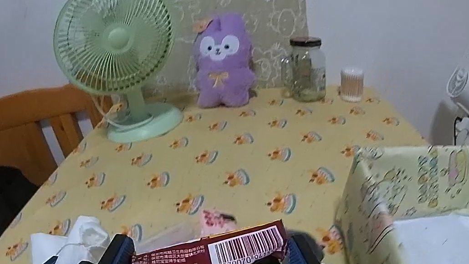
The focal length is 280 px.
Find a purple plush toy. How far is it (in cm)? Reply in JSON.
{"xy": [222, 48], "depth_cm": 58.5}
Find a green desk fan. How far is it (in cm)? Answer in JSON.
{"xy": [114, 32], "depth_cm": 39.7}
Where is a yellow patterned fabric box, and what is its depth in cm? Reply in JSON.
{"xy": [394, 184], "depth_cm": 22.8}
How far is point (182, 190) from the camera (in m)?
0.39
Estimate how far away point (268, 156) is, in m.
0.43
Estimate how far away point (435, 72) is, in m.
0.59
